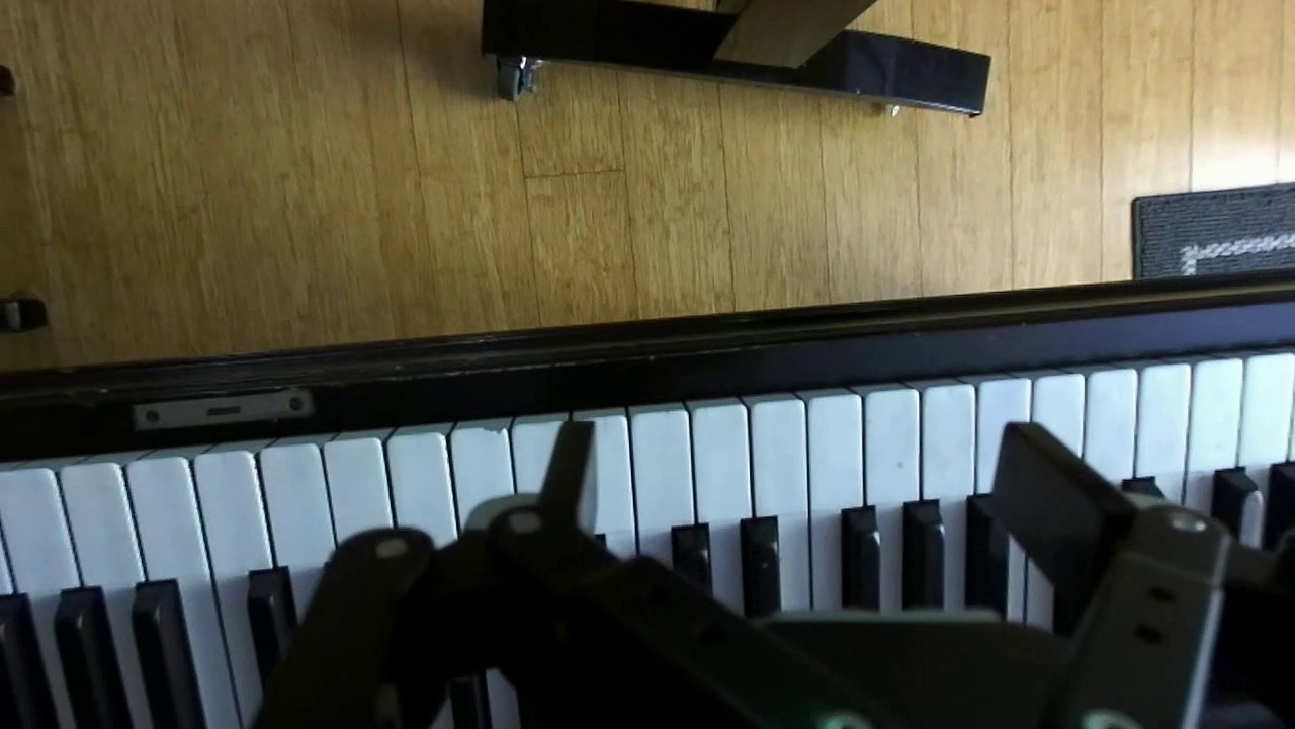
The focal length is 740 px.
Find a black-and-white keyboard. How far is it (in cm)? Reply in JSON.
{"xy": [793, 489], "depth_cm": 29.7}
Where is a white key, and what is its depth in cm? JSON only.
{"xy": [721, 447], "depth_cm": 29.1}
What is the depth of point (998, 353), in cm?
30.9
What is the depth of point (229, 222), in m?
0.962
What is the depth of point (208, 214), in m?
0.959
